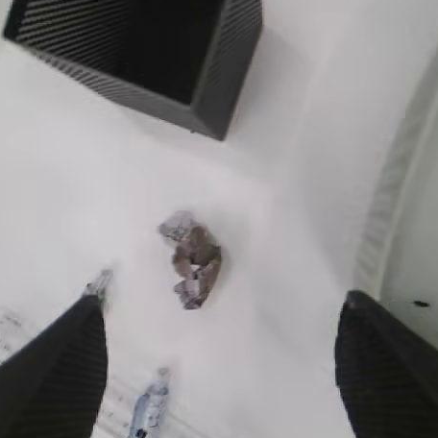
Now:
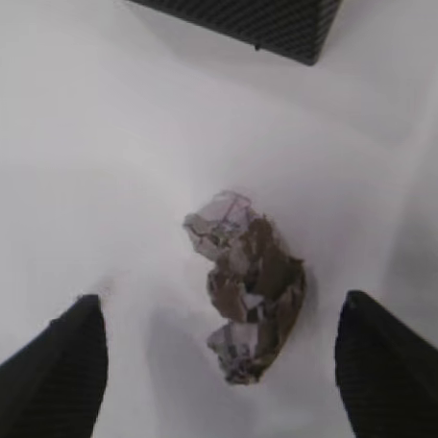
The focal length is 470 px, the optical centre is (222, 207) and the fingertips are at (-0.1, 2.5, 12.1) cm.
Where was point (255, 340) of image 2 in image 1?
[198, 287]
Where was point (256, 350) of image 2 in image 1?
[198, 292]
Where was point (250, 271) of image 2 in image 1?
[192, 253]
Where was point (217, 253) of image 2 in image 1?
[176, 244]
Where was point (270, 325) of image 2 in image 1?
[203, 279]
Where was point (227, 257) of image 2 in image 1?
[181, 247]
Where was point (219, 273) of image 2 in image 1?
[177, 255]
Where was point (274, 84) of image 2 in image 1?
[202, 151]
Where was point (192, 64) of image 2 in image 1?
[157, 141]
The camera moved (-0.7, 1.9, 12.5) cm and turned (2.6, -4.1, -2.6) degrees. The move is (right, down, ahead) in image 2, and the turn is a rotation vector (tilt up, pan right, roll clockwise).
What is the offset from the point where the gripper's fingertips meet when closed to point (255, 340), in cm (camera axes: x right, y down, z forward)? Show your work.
Same point in image 1: (198, 287)
Lens distortion: small
With the camera's turn undone = (198, 287) rotated by (-2.6, 4.1, 2.6) degrees = (227, 309)
Disparity in y = 309 - 340 = -31 px
Pixels from centre = 309 - 207 = 102 px
Depth = (focal length * move down - pixels from centre * move ahead) / disparity = (470 * 1.9 - 102 * 12.5) / (-31) = (893 - 1275) / (-31) = -382 / (-31) = 12.3 cm
Right of the camera = (x - centre x) * depth / focal length = (255 - 222) * 12.3 / 470 = 0.9 cm
Down from the camera = (y - centre y) * depth / focal length = (340 - 207) * 12.3 / 470 = 3.5 cm
From the fingertips = (right, down, depth) - fingertips = (0.9, 3.5, 12.3) - (-0.1, 2.5, 12.1) = (1.0, 1.0, 0.2) cm
Would closing now pinch that exact spot? maybe
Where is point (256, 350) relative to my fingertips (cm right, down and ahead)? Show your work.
Same point in image 1: (198, 292)
Lens distortion: small
With the camera's turn undone = (198, 292) rotated by (-2.6, 4.1, 2.6) degrees = (227, 314)
Disparity in y = 314 - 350 = -36 px
Pixels from centre = 314 - 207 = 107 px
Depth = (focal length * move down - pixels from centre * move ahead) / disparity = (470 * 1.9 - 107 * 12.5) / (-36) = (893 - 1337.5) / (-36) = -444.5 / (-36) = 12.3 cm
Right of the camera = (x - centre x) * depth / focal length = (256 - 222) * 12.3 / 470 = 0.9 cm
Down from the camera = (y - centre y) * depth / focal length = (350 - 207) * 12.3 / 470 = 3.7 cm
From the fingertips = (right, down, depth) - fingertips = (0.9, 3.7, 12.3) - (-0.1, 2.5, 12.1) = (1.0, 1.2, 0.2) cm
Would closing now pinch that exact spot? maybe
